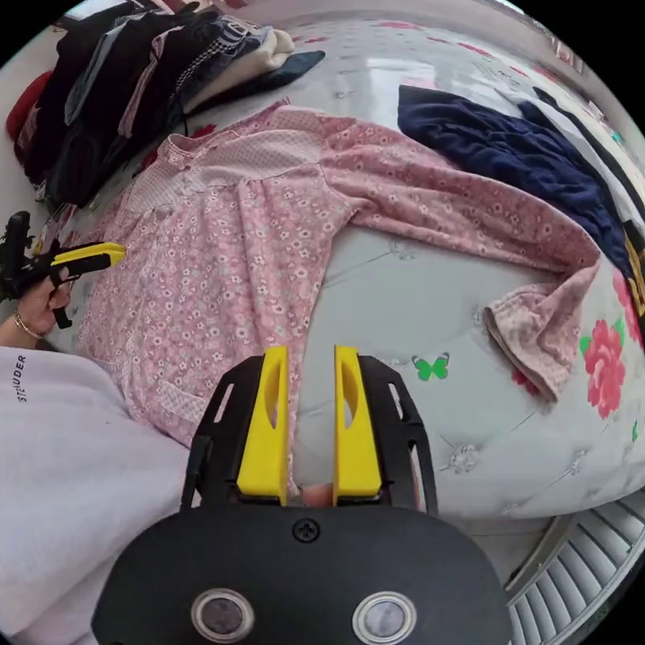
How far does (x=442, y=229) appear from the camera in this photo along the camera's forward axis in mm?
220

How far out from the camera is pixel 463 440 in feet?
0.599

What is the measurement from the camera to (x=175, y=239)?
28.4 cm

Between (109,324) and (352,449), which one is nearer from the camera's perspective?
(352,449)

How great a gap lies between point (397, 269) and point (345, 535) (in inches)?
9.06

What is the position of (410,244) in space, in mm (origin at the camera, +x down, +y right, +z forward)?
(-85, 95, 233)

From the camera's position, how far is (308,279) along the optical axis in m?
0.232

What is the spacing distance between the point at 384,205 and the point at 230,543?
27.9 cm

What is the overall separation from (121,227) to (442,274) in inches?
22.70

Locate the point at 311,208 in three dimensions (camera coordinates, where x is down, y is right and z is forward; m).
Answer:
(-0.130, -0.010, 0.245)

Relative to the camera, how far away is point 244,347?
9.00 inches

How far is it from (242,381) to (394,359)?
0.532ft

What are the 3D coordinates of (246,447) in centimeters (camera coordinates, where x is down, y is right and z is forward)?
(3.9, -2.4, 6.2)

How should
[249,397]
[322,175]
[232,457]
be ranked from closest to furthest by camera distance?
[232,457], [249,397], [322,175]

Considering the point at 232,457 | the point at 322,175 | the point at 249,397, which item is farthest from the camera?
the point at 322,175

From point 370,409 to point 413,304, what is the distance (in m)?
0.166

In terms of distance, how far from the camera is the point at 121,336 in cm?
27.9

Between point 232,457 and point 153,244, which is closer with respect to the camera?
point 232,457

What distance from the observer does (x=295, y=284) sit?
0.233 meters

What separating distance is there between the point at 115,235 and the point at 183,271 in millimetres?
283

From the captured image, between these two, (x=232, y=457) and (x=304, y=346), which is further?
(x=304, y=346)

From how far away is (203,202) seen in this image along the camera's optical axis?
0.937 feet

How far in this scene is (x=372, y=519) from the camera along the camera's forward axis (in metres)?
0.041
